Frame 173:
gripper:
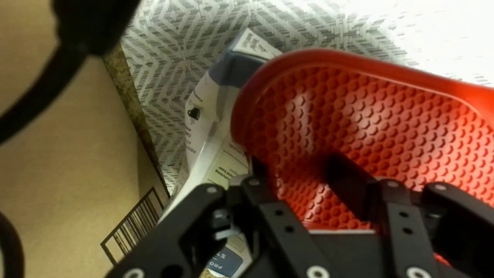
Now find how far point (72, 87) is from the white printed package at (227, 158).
13.2 cm
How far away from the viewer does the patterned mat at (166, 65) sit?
24.5 cm
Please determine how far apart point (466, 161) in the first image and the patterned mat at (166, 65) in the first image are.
22.6 cm
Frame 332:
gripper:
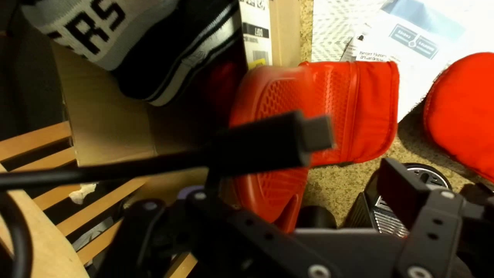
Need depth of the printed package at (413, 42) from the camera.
35.7 cm
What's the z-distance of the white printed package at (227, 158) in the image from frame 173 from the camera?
21.1 cm
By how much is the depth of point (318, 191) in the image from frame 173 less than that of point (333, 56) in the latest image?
27.0 cm
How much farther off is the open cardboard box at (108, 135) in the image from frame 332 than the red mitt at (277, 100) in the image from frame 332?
8.7 cm
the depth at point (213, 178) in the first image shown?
22.0 cm
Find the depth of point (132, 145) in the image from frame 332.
30.8 cm
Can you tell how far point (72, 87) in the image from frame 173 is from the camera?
22.0 cm
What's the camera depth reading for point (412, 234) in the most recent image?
8.6 cm
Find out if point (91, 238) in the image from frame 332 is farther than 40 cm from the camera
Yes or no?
yes
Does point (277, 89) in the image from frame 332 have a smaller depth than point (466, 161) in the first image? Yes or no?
no
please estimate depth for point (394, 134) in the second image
36.6 cm
